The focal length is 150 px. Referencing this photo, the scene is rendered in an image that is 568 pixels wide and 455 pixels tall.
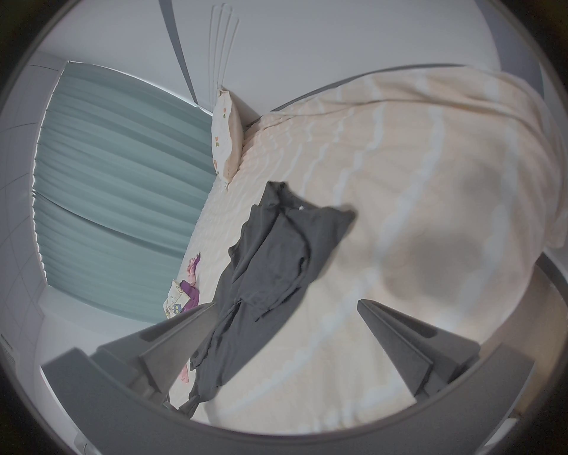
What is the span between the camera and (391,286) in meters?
0.10

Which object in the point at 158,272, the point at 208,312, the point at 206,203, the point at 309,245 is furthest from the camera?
the point at 158,272

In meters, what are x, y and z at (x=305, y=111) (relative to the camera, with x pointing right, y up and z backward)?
(0.055, 0.284, -0.318)

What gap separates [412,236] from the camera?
97mm

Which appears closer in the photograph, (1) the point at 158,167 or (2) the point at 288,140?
(2) the point at 288,140

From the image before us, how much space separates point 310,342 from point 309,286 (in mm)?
60

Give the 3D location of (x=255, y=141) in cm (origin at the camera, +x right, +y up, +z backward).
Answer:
(-11.7, 36.6, -59.4)

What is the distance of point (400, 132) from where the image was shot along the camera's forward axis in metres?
0.13

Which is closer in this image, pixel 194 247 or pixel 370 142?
pixel 370 142

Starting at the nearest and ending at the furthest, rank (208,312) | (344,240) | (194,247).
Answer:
(208,312) → (344,240) → (194,247)

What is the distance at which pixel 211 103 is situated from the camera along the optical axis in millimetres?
706

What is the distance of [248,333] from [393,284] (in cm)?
22.0

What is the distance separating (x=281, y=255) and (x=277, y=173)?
0.668 feet

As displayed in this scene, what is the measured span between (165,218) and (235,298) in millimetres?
1702

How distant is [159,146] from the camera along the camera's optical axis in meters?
1.12

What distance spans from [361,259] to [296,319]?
0.10 metres

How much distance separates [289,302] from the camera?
0.17 meters

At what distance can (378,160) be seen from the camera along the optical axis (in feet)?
0.47

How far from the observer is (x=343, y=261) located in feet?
0.46

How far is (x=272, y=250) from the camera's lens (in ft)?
0.73

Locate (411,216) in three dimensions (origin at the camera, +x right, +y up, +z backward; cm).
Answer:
(10.4, 0.9, -10.2)

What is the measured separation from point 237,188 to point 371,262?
510 millimetres

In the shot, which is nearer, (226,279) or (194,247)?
(226,279)
